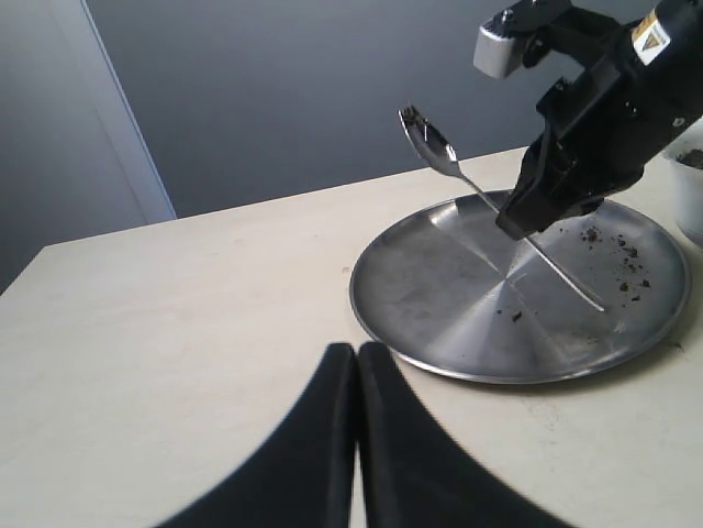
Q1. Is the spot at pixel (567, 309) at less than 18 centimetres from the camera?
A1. no

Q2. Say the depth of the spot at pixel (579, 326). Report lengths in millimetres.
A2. 405 millimetres.

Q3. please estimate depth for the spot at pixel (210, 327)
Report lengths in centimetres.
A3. I'd say 50.4 centimetres.

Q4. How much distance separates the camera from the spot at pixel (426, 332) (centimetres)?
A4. 42.6 centimetres.

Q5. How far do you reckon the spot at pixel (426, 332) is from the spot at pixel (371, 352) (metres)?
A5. 0.324 metres or so.

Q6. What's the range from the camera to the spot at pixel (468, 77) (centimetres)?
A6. 106.1 centimetres from the camera.

